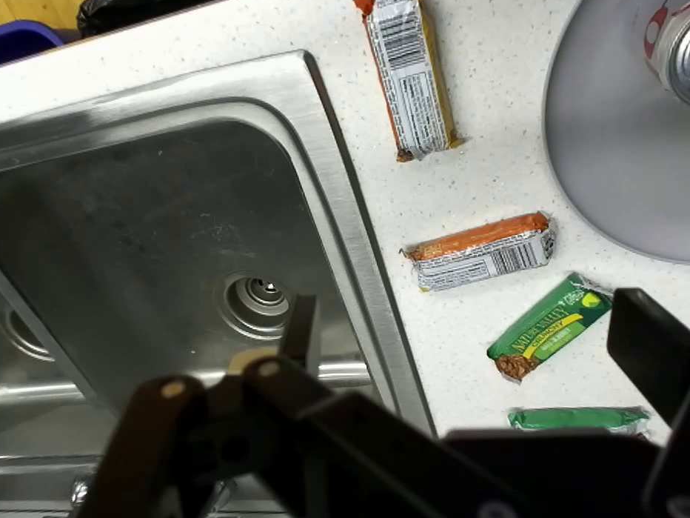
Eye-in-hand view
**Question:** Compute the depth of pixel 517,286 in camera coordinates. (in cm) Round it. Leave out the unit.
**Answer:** 45

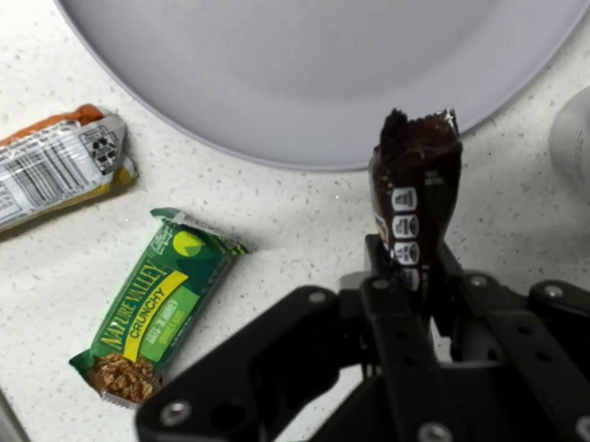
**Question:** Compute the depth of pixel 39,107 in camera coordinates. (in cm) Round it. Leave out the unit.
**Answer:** 24

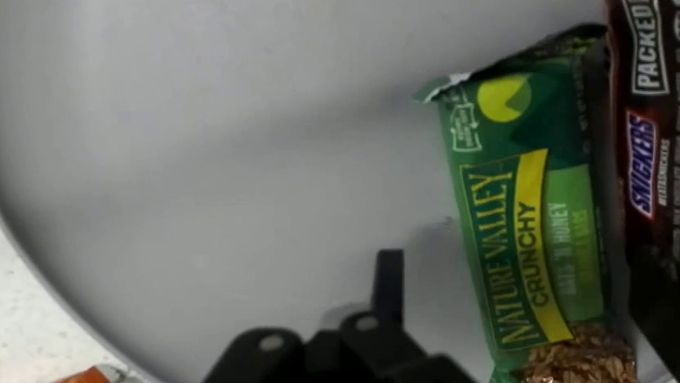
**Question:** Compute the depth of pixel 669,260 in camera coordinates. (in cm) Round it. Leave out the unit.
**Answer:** 15

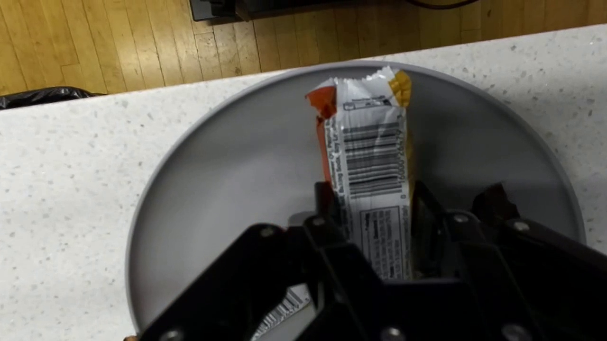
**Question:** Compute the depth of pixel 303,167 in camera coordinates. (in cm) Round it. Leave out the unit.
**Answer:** 20

